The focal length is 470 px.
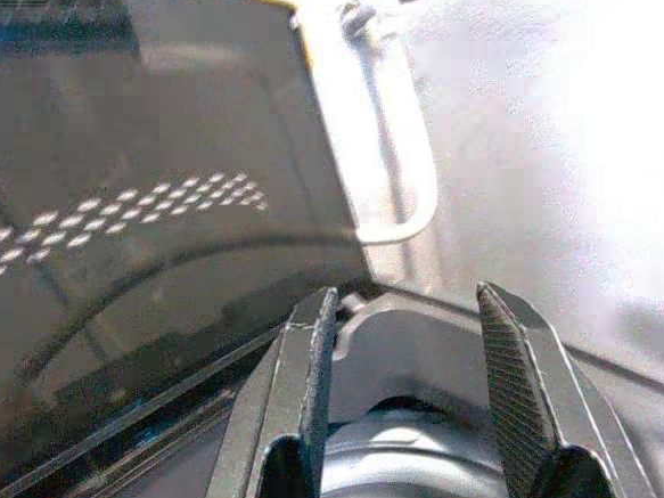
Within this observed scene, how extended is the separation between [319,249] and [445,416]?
0.191 m

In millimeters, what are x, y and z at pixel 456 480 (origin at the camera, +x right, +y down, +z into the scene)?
(115, 214, 428)

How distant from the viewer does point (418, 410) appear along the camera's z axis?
1.450 ft

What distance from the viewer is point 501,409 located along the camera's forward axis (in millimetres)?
89

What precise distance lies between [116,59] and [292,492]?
1.070ft

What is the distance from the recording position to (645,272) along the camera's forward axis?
598mm

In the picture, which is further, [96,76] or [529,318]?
[96,76]

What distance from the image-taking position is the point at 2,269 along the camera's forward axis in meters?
0.292

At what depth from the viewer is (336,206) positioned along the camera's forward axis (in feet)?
1.462

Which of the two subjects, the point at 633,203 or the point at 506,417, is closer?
the point at 506,417

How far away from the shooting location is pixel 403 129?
2.199ft

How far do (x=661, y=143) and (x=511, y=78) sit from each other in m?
0.202

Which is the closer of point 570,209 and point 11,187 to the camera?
point 11,187

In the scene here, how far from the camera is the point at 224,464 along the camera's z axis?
69 mm

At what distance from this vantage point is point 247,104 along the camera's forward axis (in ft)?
1.244

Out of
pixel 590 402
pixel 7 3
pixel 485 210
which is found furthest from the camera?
pixel 485 210

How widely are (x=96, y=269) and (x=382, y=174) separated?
0.502 m

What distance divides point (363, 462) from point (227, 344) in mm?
183

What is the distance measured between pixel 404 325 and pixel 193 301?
180 mm

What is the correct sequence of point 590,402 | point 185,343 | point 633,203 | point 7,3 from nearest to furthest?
point 590,402, point 7,3, point 185,343, point 633,203

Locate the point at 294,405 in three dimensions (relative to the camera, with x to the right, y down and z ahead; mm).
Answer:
(-6, 25, 74)

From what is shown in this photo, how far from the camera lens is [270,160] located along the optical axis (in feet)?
1.307

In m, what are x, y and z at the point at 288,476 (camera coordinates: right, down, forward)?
(-0.007, 0.036, 0.074)
